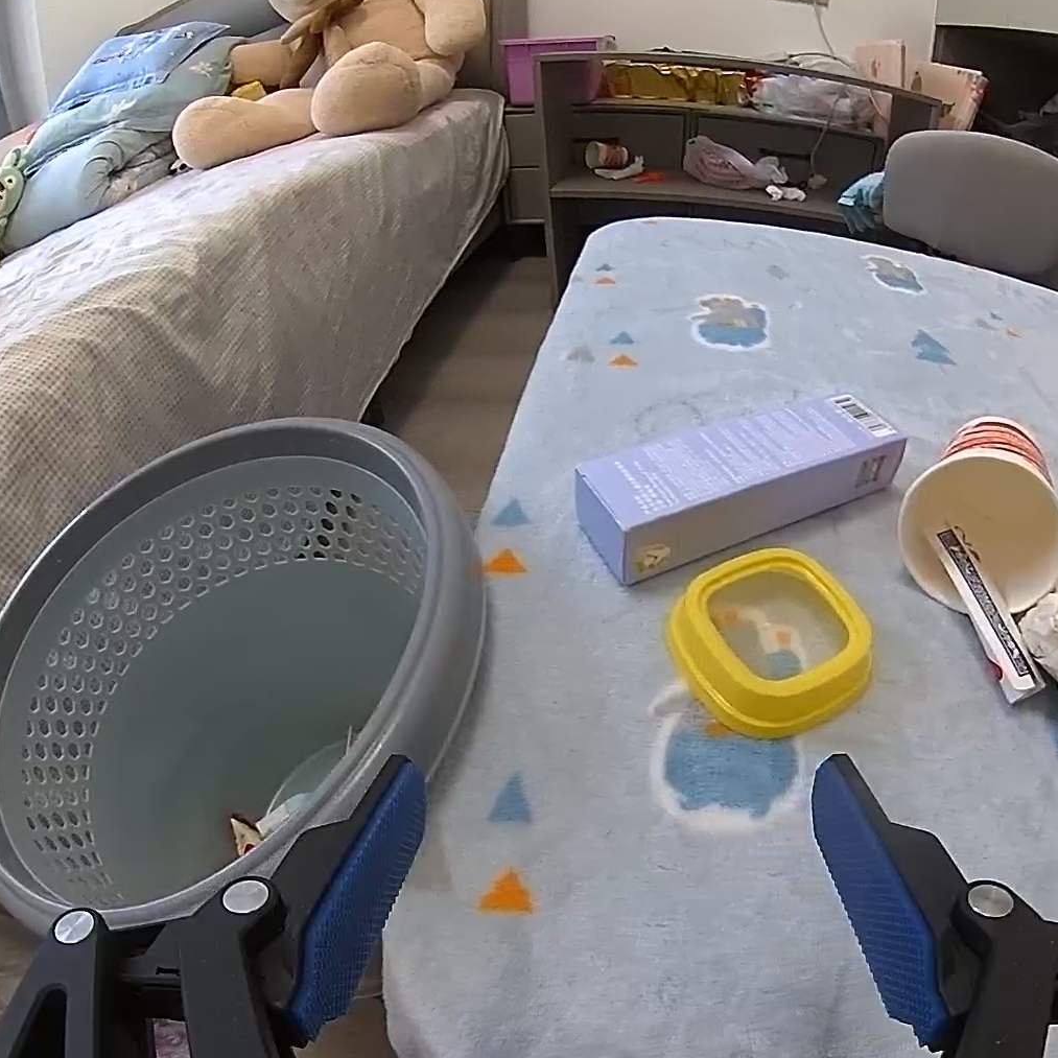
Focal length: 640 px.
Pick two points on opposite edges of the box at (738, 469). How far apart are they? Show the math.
Real size: about 5.1 cm
Edges: (721, 423), (762, 534)
Apparent size = sqrt((762 - 721)^2 + (534 - 423)^2) = 118 px
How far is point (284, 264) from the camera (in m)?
0.620
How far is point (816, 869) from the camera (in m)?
0.182
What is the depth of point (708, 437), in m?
0.263
